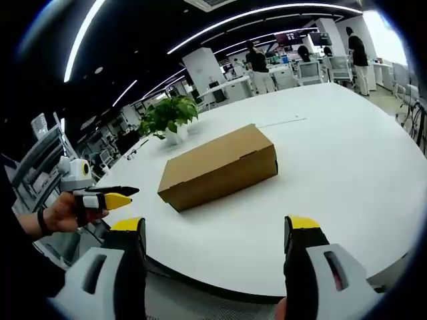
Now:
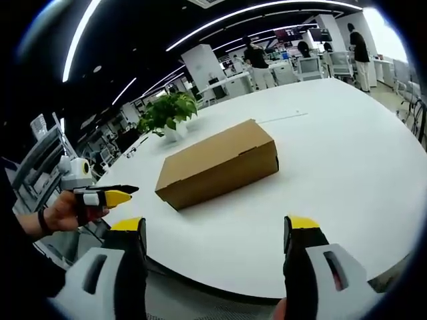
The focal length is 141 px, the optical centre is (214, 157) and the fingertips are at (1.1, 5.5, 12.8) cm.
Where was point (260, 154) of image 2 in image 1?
[260, 158]
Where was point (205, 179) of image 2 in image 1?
[205, 182]
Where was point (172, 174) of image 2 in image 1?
[174, 176]
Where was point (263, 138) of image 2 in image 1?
[263, 142]
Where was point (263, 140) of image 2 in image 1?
[263, 144]
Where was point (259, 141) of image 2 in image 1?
[259, 145]
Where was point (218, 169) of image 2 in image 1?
[218, 172]
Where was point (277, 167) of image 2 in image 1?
[277, 170]
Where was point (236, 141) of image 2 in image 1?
[236, 144]
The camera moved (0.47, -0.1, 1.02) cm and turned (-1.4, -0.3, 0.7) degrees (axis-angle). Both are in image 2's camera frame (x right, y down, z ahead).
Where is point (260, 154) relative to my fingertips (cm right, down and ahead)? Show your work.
In image 1: (260, 158)
Lens distortion: small
With the camera's turn undone = (260, 158) rotated by (1.4, 0.3, -0.7) degrees = (261, 154)
Parallax in x = 261 - 260 = 1 px, too small to triangulate
Depth ≈ 28.2 cm
Right of the camera ≈ 9.6 cm
Down from the camera ≈ -0.6 cm
From the fingertips = (right, down, depth) - fingertips = (9.6, -0.6, 28.2) - (1.1, 5.5, 12.8) = (8.5, -6.1, 15.4) cm
Would the fingertips close on that exact spot? no
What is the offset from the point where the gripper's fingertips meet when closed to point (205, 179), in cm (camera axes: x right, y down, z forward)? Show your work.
In image 1: (205, 182)
Lens distortion: small
With the camera's turn undone = (205, 182) rotated by (1.4, 0.3, -0.7) degrees = (206, 179)
Parallax in x = 206 - 205 = 1 px, too small to triangulate
Depth ≈ 30.5 cm
Right of the camera ≈ -1.8 cm
Down from the camera ≈ 4.8 cm
From the fingertips = (right, down, depth) - fingertips = (-1.8, 4.8, 30.5) - (1.1, 5.5, 12.8) = (-2.9, -0.7, 17.7) cm
Would the fingertips close on that exact spot? no
